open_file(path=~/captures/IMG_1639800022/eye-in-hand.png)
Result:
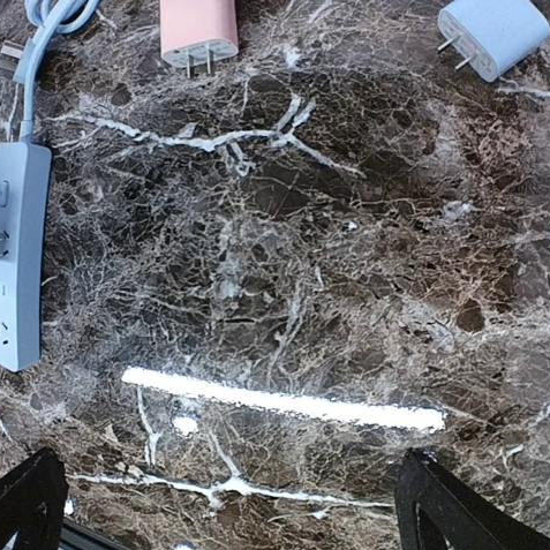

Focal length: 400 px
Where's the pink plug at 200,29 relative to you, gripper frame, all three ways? Left: 18 mm, up: 128 mm, forward: 161 mm
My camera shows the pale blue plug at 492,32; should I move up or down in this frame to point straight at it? Up
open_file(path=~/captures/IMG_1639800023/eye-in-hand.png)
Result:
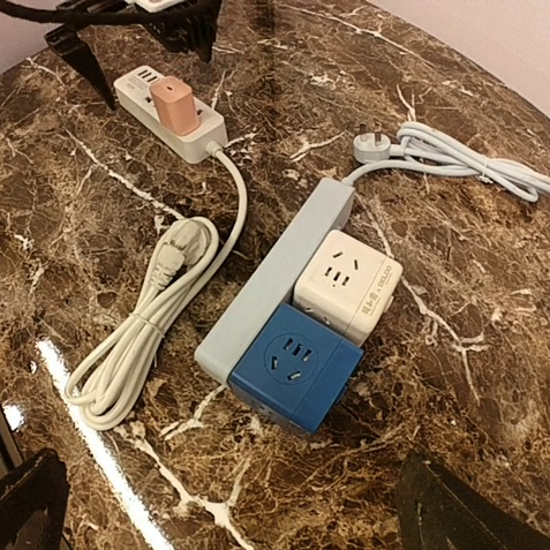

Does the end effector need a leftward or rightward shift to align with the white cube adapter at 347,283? Right
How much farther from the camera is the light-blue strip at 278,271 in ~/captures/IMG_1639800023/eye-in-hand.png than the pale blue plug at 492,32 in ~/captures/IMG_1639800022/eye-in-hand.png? 127 mm
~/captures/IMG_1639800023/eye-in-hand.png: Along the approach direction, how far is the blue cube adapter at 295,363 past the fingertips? 116 mm
